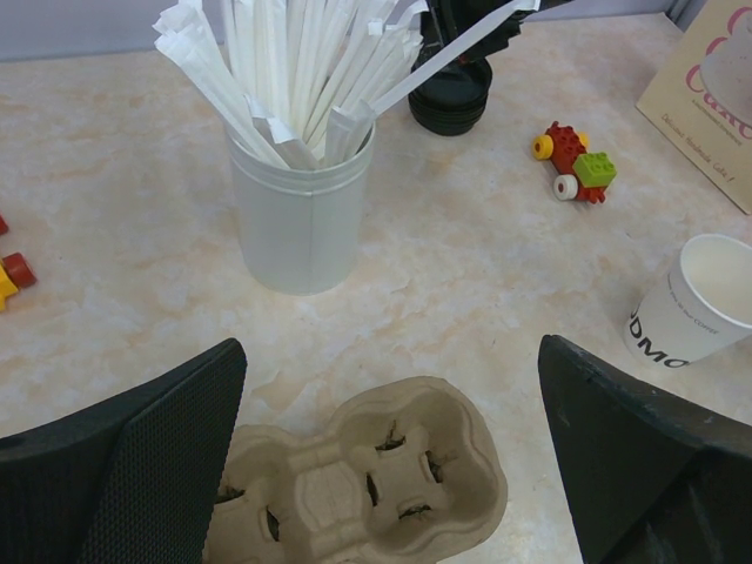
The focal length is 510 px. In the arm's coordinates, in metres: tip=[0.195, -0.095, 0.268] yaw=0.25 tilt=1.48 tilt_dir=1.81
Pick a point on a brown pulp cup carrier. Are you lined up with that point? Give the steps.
Brown pulp cup carrier: at (381, 490)
Spot straight below the gripper: (348, 490)
Offset right in the image ≈ 0.024 m
Offset up in the image ≈ 0.010 m
Image right, in the arm's axes = (cos(yaw), sin(yaw)) = (cos(0.25), sin(0.25)) = (0.969, 0.247)
Image up, in the arm's axes = (-sin(yaw), cos(yaw)) = (-0.247, 0.969)
Move = offset right · image right + offset up · image up = 0.024 · (0.969, 0.247) + 0.010 · (-0.247, 0.969) = (0.021, 0.016) m
New position = tip + move = (0.195, -0.095) + (0.021, 0.016) = (0.216, -0.079) m
Distance to move = √(0.021² + 0.016²) = 0.026 m
Lined up (within 0.02 m)? 0.026 ≥ 0.02, so no
